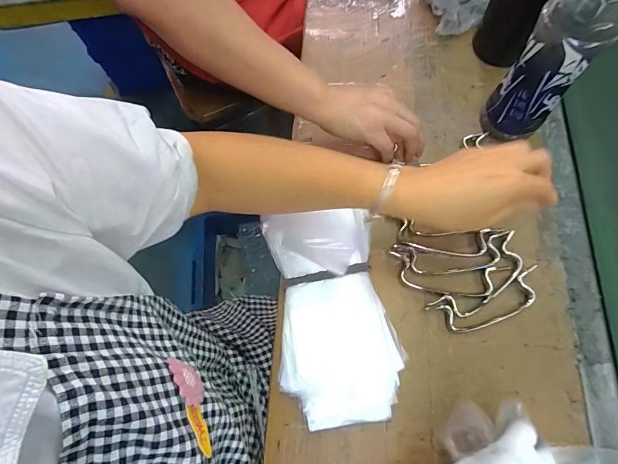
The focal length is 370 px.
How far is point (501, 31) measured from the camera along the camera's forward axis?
47.3 centimetres

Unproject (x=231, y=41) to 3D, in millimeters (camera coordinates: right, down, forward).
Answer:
(-74, -181, 351)

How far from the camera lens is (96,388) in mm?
202

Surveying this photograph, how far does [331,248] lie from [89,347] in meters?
0.25

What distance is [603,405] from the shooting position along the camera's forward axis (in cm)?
36.4

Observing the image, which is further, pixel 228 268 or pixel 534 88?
pixel 228 268

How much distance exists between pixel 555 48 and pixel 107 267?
426 mm

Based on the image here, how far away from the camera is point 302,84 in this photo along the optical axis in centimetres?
38.3

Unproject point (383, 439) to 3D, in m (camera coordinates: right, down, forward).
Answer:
(0.073, 0.205, 0.364)

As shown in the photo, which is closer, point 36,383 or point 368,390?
point 36,383

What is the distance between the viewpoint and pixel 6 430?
6.62 inches

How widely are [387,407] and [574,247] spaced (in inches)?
10.94

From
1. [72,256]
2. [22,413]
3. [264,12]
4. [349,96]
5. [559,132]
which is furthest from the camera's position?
[264,12]

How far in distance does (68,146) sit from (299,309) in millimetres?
259

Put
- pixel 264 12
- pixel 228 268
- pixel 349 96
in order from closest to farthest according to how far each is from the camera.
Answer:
pixel 349 96, pixel 264 12, pixel 228 268

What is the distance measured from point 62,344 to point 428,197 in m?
0.28

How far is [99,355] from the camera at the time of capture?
21.7cm

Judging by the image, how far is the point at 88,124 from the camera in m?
0.24

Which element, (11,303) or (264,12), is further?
(264,12)

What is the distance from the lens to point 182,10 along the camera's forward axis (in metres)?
0.33

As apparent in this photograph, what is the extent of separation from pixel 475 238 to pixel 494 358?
0.13m

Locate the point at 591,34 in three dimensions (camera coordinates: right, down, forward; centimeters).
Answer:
(24.7, -17.3, 32.4)

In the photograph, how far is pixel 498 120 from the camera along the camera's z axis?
1.461 ft
